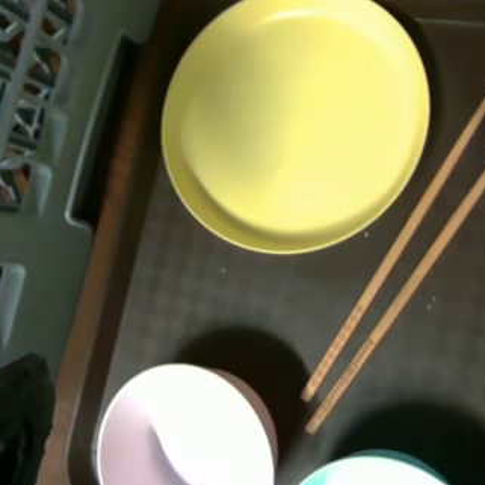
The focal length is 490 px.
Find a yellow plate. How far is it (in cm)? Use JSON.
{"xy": [296, 124], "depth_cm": 34.5}
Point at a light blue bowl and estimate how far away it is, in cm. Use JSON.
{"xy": [376, 472], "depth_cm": 27.4}
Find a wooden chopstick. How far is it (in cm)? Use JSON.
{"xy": [451, 228], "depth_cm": 30.5}
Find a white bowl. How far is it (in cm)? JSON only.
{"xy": [185, 437], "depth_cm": 34.4}
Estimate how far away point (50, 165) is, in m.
0.34
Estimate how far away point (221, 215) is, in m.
0.35
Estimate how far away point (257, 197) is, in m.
0.35
